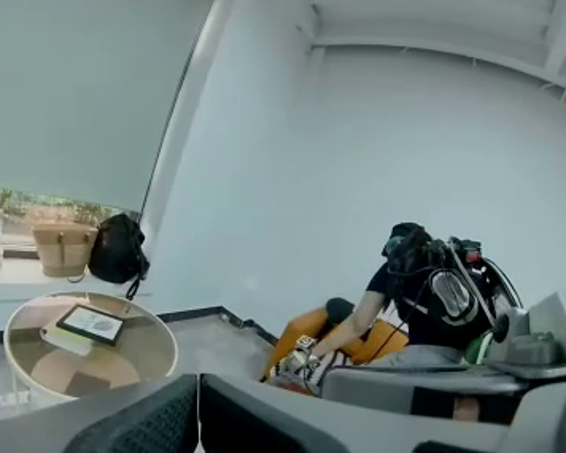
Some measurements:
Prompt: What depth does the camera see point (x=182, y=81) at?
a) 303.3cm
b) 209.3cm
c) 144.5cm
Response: c

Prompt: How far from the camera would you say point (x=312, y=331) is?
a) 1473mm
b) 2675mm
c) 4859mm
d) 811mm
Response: a

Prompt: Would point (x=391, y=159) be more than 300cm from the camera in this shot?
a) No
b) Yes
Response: a

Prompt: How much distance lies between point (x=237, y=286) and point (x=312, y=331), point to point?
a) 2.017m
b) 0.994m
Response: b

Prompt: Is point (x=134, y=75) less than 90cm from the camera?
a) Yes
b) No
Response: b

